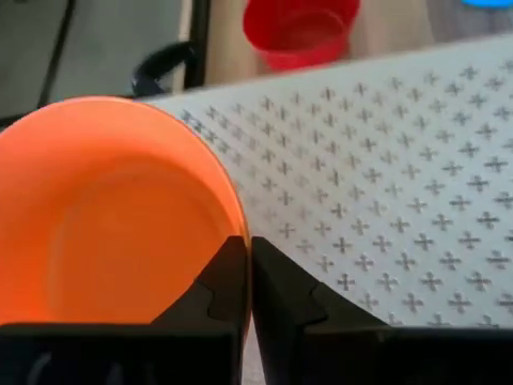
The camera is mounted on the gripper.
The red mini bowl @ 297,30, left or right of the fingertips, and how much?
Right: 3.2 inches.

To get the red mini bowl @ 297,30 straight ahead of the gripper, up or down in its camera view?
Up.

How far must you still advance to be level with the orange plastic bowl @ 93,214?
About 1.8 inches.

Looking down the gripper's axis, how far ahead of the tips is the red mini bowl @ 297,30?
About 14.3 inches.

In the left-right direction, how far is the orange plastic bowl @ 93,214 from the fingers?
Left: 2.6 inches.

